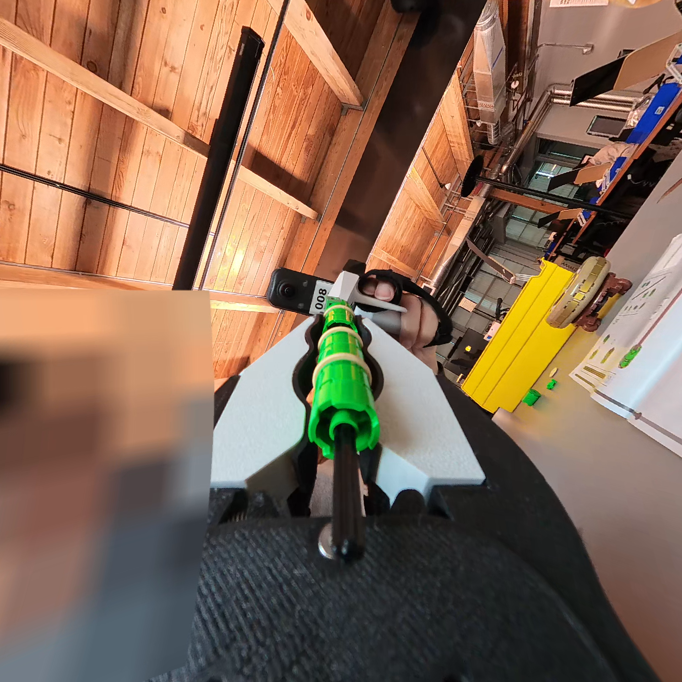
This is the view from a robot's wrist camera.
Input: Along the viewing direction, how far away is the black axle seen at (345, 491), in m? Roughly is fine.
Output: 0.06 metres
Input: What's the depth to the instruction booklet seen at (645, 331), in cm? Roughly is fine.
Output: 20 centimetres
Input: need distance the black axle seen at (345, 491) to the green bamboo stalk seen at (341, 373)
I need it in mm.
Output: 30 millimetres
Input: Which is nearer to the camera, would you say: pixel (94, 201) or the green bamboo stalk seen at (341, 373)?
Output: the green bamboo stalk seen at (341, 373)
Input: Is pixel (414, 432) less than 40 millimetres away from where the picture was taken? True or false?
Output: false
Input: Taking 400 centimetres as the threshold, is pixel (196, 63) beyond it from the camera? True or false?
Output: false
